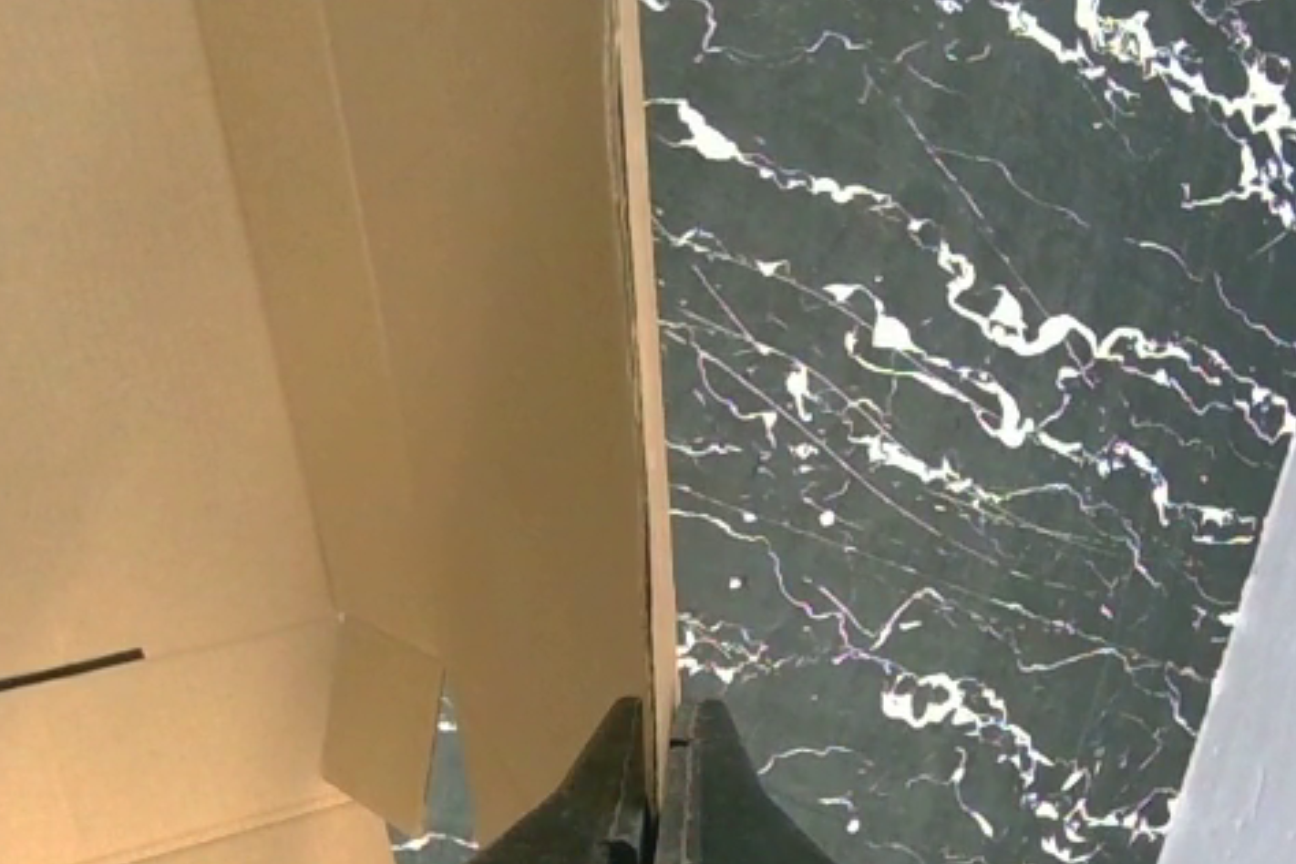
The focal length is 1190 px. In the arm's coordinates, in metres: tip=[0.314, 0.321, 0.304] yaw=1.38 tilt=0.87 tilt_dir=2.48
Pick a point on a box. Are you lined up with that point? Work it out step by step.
Box: at (118, 433)
Spot straight below the gripper: (315, 554)
Offset right in the image ≈ -0.052 m
Offset up in the image ≈ 0.038 m
Image right, in the arm's axes = (cos(yaw), sin(yaw)) = (cos(1.38), sin(1.38)) = (0.190, 0.982)
Image up, in the arm's axes = (-sin(yaw), cos(yaw)) = (-0.982, 0.190)
Move = offset right * image right + offset up * image up = -0.052 * (0.190, 0.982) + 0.038 * (-0.982, 0.190) = (-0.047, -0.044) m
Goal = tip + move = (0.314, 0.321) + (-0.047, -0.044) = (0.267, 0.277) m
Length of the move = sqrt((-0.047)^2 + (-0.044)^2) = 0.064 m
Lined up (within 0.02 m)? 0.064 >= 0.02, so no
